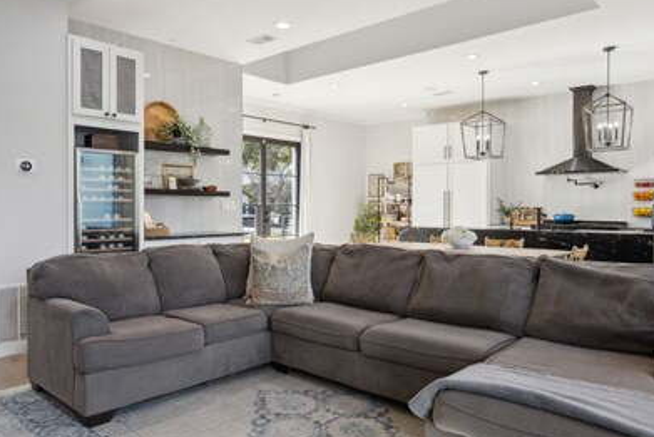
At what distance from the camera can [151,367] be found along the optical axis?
2815mm

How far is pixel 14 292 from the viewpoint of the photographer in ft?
12.5

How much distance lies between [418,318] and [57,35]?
356 centimetres

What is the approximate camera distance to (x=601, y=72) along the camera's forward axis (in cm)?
656

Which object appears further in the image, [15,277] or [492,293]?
[15,277]

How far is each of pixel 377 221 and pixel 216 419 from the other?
706cm

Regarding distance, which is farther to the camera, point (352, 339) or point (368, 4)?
point (368, 4)

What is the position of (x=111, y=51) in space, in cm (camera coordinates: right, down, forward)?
(-188, -146, 435)

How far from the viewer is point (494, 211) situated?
8035 mm

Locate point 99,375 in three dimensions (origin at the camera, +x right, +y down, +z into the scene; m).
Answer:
(-1.18, 0.81, 2.61)

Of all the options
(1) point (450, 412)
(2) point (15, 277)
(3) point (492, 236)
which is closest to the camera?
(1) point (450, 412)

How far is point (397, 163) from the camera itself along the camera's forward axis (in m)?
9.72

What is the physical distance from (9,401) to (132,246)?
6.07 feet

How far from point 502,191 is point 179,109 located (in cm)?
520

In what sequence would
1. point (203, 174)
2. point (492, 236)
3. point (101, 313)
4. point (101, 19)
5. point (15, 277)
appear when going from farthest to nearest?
point (492, 236) > point (203, 174) > point (101, 19) > point (15, 277) > point (101, 313)

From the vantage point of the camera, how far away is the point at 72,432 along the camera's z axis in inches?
101

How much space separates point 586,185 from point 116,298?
21.8 feet

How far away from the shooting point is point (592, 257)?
627 centimetres

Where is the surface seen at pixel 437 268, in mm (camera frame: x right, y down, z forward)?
(719, 326, 3361)

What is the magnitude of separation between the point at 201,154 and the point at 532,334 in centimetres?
394

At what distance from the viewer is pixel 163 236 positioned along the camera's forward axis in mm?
5005

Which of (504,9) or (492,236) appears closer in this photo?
(504,9)

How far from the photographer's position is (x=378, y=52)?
19.7 feet
